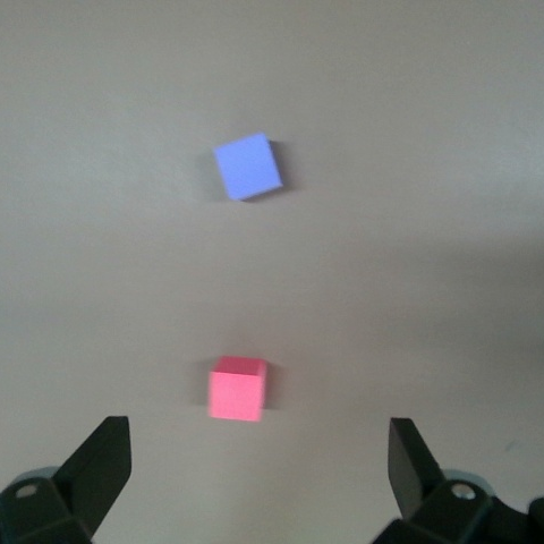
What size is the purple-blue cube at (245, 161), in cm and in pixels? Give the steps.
True size ≈ 6.5 cm
Opposite edges: (238, 139), (257, 194)
Apparent size = √((257 − 238)² + (194 − 139)²) = 58 px
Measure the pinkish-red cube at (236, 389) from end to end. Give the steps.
True size ≈ 7.9 cm
Opposite edges: (234, 418), (239, 357)
Apparent size = √((239 − 234)² + (418 − 357)²) = 61 px
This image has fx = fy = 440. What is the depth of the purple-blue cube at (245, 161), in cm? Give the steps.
Depth = focal length × true size ÷ apparent size = 440 × 6.5 ÷ 58 = 49.3 cm
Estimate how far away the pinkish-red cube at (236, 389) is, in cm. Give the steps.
Depth = focal length × true size ÷ apparent size = 440 × 7.9 ÷ 61 = 57.0 cm
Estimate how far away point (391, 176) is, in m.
0.554
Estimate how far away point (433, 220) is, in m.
0.561
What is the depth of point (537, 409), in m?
0.597
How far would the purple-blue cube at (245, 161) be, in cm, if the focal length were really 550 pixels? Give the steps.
Depth = focal length × true size ÷ apparent size = 550 × 6.5 ÷ 58 = 61.6 cm
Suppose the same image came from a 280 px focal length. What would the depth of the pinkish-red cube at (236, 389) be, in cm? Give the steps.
Depth = focal length × true size ÷ apparent size = 280 × 7.9 ÷ 61 = 36.3 cm
